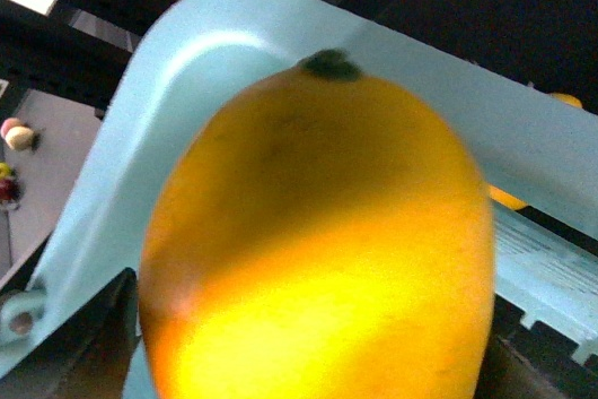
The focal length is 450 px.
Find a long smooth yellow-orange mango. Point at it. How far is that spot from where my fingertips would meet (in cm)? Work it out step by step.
Where the fingertips would meet: at (280, 287), depth ≈ 10.0 cm
Long smooth yellow-orange mango: at (316, 277), depth ≈ 6.4 cm
Ahead = object depth - fingertip depth = 6.4 - 10.0 = -3.6 cm
Right of the fingertips ≈ 0.2 cm
Down from the fingertips ≈ -1.0 cm
Distance = √(ahead² + right² + down²) = √((-3.6)² + 0.2² + (-1.0)²) = 3.7 cm
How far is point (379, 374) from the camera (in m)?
0.06
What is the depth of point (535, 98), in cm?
8.3
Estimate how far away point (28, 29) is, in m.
0.53
